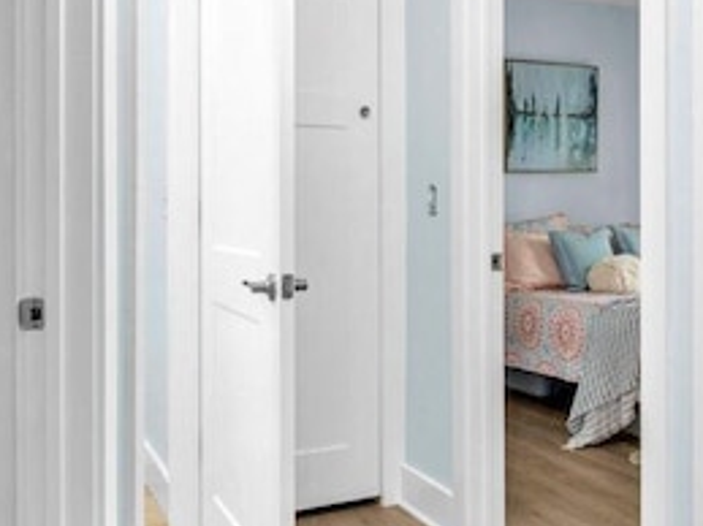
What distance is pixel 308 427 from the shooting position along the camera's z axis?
327 centimetres

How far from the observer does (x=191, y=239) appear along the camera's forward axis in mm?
2972

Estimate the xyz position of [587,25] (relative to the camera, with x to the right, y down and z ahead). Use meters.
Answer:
(1.64, -1.66, 6.06)

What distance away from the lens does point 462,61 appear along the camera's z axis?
2.80m

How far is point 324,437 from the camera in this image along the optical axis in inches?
130

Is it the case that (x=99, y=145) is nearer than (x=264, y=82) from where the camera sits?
Yes

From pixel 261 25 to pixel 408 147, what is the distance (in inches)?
43.6

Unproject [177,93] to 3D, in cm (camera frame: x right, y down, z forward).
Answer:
(-51, -53, 295)

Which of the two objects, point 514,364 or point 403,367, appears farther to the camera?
point 514,364

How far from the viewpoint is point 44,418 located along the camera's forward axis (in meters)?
1.69

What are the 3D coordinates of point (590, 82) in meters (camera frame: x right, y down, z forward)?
(1.65, -1.25, 6.04)

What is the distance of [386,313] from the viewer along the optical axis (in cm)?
326

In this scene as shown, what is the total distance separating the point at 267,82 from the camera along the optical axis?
213cm

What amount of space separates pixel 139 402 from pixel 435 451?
4.18 feet

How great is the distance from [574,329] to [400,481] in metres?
1.43

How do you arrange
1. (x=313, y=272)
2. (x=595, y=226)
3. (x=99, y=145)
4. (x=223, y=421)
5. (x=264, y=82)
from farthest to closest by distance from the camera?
1. (x=595, y=226)
2. (x=313, y=272)
3. (x=223, y=421)
4. (x=264, y=82)
5. (x=99, y=145)

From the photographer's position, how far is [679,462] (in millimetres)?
1887

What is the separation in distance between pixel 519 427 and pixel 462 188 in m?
1.89

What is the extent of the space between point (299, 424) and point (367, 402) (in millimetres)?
244

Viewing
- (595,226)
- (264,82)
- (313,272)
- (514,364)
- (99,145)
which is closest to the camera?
(99,145)

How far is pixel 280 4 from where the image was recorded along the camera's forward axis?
207 cm

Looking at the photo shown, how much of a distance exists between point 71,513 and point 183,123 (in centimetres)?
153

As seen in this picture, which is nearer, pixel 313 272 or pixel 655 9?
pixel 655 9
